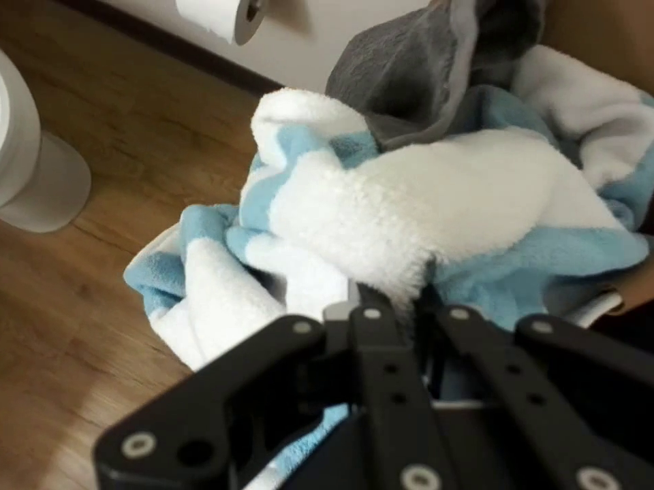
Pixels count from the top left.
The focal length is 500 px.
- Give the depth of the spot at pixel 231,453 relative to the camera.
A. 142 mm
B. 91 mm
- B. 91 mm
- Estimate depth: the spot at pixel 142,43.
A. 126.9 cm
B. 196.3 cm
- A. 126.9 cm
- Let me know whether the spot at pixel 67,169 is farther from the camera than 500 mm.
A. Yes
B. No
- A. Yes
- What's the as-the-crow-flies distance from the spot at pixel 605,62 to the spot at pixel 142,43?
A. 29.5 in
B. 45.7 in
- B. 45.7 in
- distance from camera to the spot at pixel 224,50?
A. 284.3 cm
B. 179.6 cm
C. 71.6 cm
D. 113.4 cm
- D. 113.4 cm
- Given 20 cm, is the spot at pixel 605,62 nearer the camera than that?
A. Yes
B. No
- B. No
